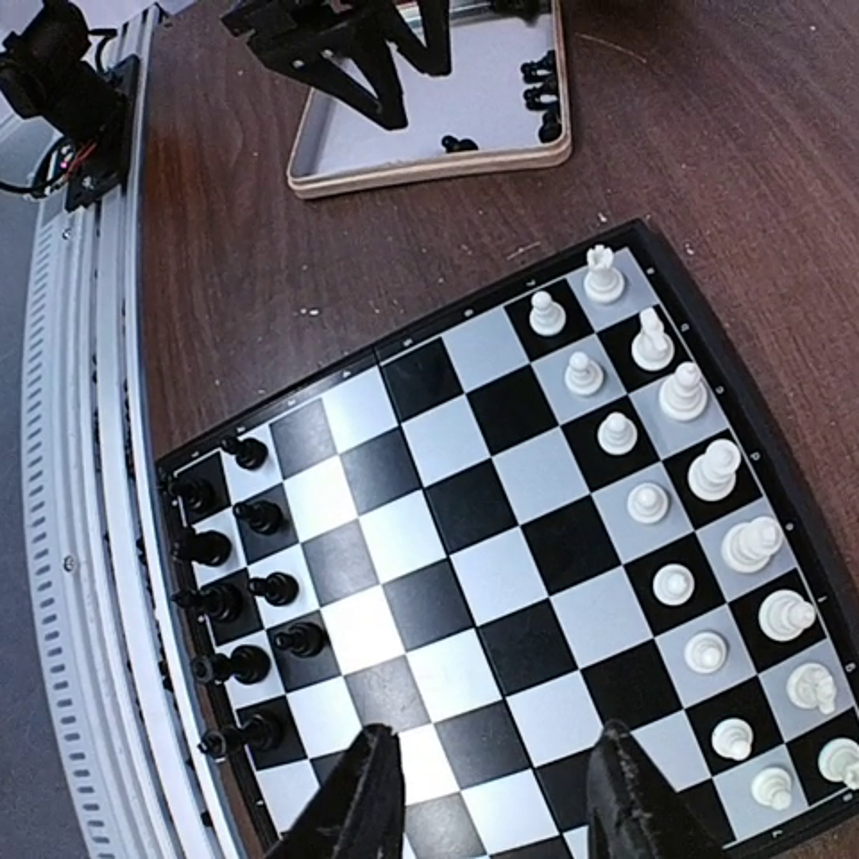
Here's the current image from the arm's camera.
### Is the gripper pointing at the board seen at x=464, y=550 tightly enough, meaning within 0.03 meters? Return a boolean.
false

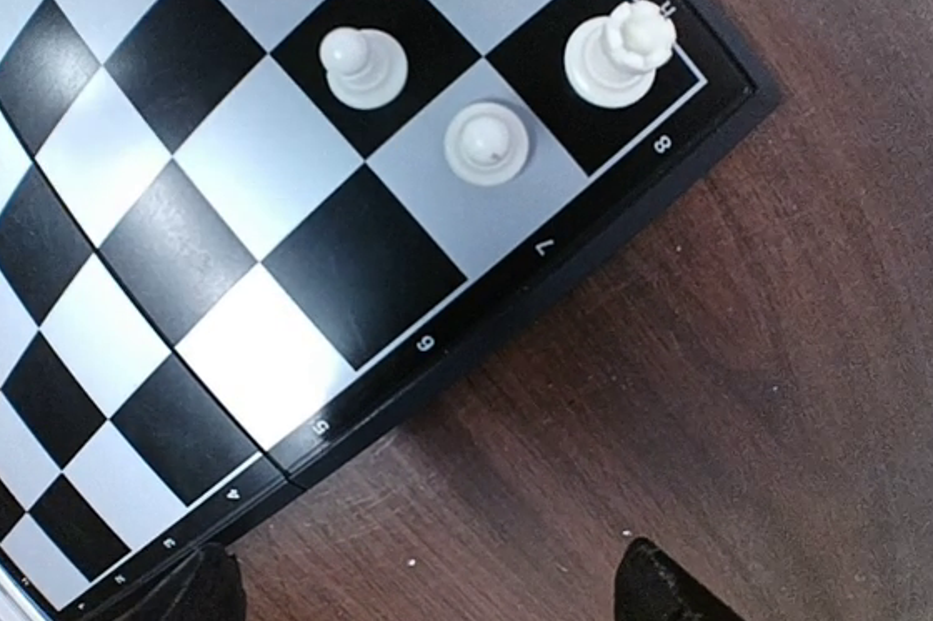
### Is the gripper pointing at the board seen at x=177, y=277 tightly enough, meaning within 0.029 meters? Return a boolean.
false

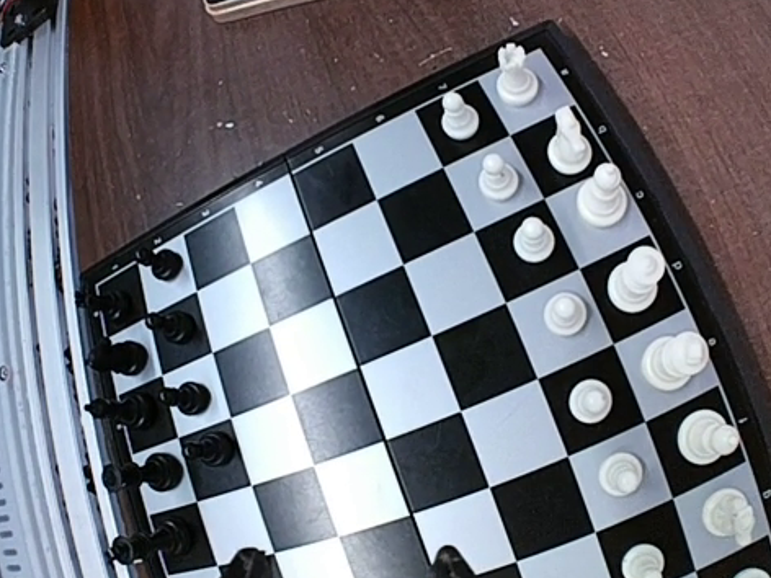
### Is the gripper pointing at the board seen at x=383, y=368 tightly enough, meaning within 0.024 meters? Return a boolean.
false

